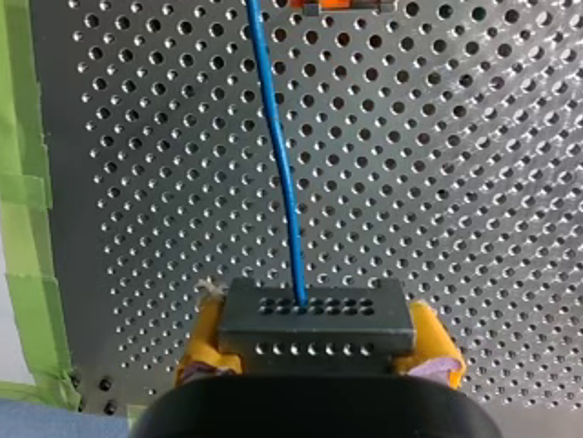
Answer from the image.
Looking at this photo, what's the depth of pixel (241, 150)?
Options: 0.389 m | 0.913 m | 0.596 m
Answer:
0.389 m
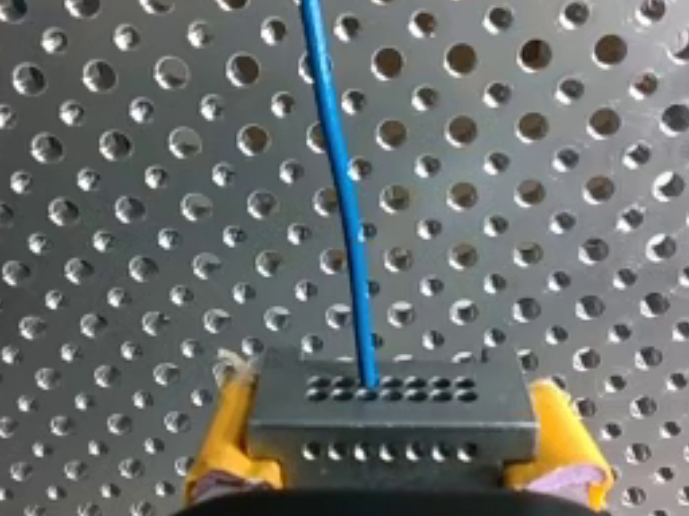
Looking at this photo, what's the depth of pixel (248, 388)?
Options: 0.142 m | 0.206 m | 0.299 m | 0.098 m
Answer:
0.142 m
